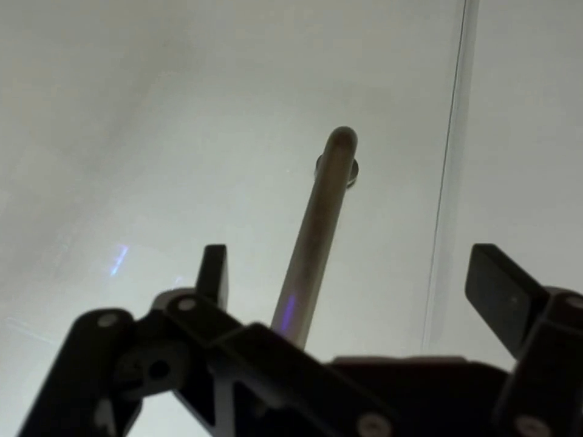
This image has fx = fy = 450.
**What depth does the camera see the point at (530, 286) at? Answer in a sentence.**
I'd say 0.131 metres.

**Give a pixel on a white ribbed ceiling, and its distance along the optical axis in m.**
There isn't a white ribbed ceiling in this view.

